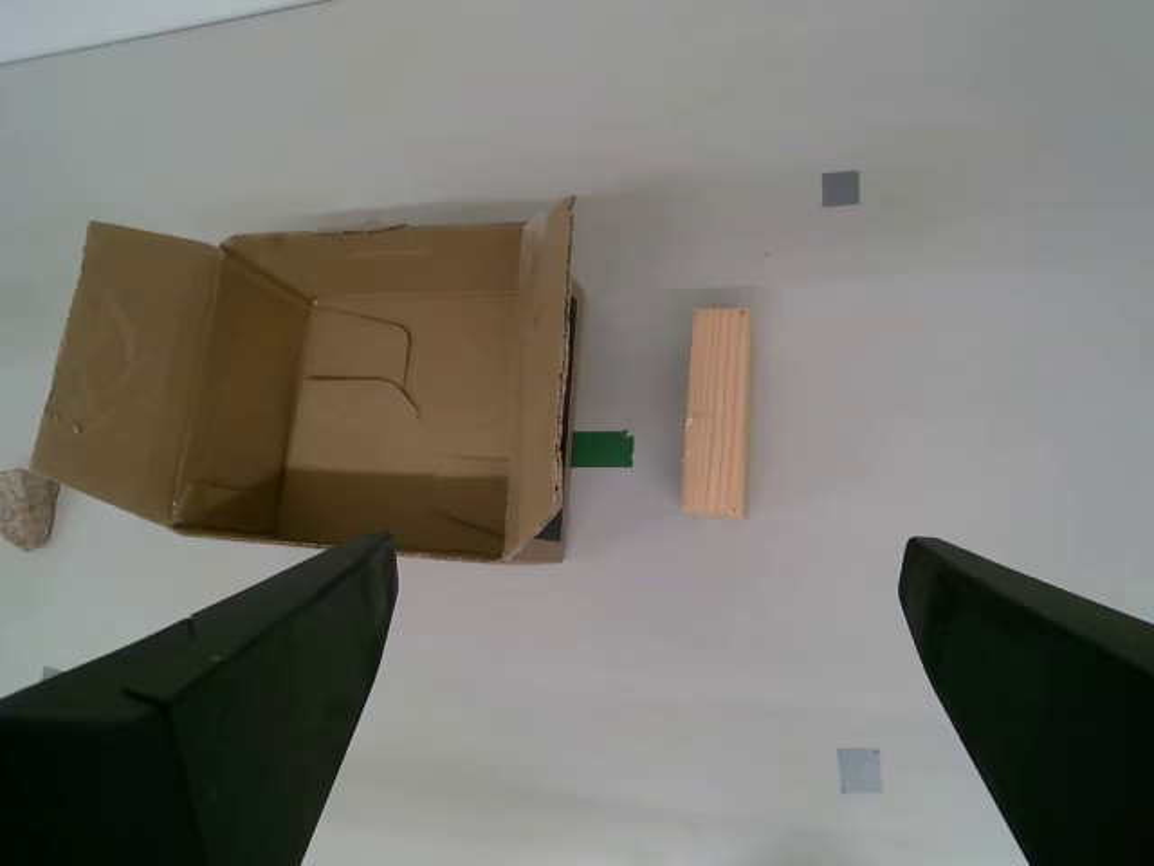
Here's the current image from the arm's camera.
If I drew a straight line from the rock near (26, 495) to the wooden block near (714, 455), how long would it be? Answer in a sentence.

I get 58.7 centimeters.

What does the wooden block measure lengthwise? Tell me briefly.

Around 12.4 centimeters, longest side.

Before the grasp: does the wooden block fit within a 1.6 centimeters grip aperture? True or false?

False

